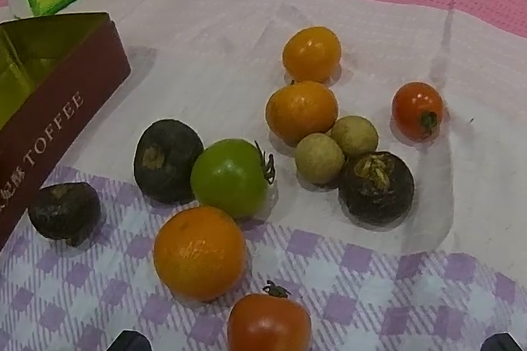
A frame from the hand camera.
1. How wide is the small red tomato near (418, 108), so I know how far to open the claw?
[A] 0.049m
[B] 0.029m
B
2. How far is it from the green tomato near (232, 175) over to the dark round fruit near (167, 148)?
[A] 0.004m
[B] 0.020m
[C] 0.043m
[D] 0.009m
C
3. Nearer to camera: the small red tomato near (418, 108), or the green tomato near (232, 175)?
[A] the small red tomato
[B] the green tomato
B
